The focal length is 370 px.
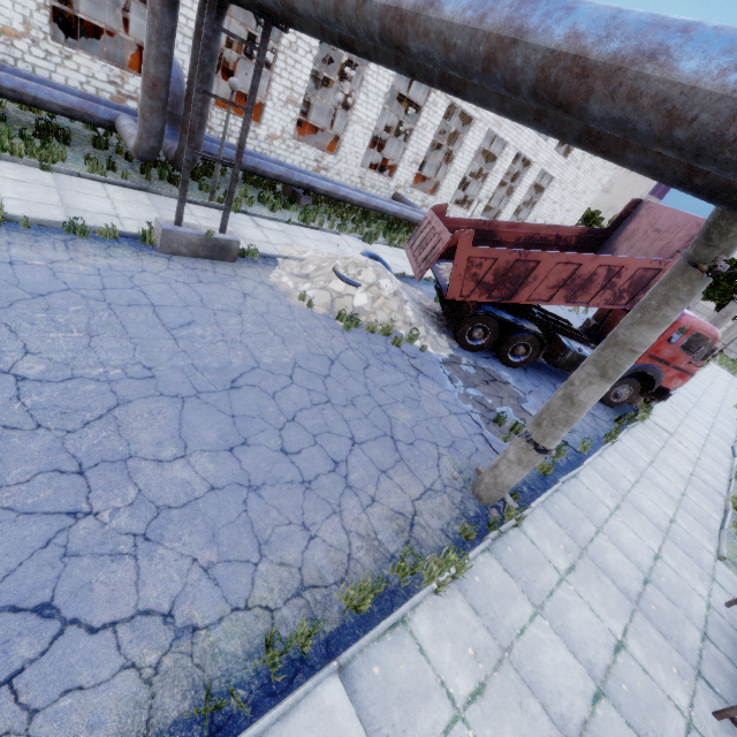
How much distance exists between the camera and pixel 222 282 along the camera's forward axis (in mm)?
8398

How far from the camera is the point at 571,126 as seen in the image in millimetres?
3236

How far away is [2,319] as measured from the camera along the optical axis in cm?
513

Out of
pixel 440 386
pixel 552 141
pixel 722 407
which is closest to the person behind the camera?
pixel 440 386

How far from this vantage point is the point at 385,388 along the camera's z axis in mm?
7879

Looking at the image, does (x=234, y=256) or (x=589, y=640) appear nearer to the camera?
(x=589, y=640)

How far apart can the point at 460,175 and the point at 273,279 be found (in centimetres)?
2210

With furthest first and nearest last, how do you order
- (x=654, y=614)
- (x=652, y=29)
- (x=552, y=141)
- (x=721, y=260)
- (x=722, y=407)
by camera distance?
(x=552, y=141), (x=722, y=407), (x=654, y=614), (x=721, y=260), (x=652, y=29)

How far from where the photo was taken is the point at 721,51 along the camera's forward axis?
184 centimetres

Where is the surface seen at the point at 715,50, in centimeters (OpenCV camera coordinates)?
(175, -160, 186)

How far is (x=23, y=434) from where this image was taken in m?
4.09

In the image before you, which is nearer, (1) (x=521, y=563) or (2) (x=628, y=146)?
(2) (x=628, y=146)

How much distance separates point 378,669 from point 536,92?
5.30 meters

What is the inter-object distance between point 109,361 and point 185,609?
12.0ft

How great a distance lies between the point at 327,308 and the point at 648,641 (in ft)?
28.7

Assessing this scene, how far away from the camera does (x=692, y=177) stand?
107 inches

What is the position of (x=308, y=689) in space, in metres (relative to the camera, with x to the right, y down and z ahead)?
(-0.54, 2.89, 3.32)

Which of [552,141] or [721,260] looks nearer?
[721,260]

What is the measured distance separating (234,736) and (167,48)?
11976 millimetres

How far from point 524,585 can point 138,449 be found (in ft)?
18.5

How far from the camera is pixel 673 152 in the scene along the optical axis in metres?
2.17

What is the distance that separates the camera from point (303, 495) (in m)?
5.00

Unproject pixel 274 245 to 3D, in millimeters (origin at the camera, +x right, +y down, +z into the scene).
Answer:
(-2907, -3799, 11414)
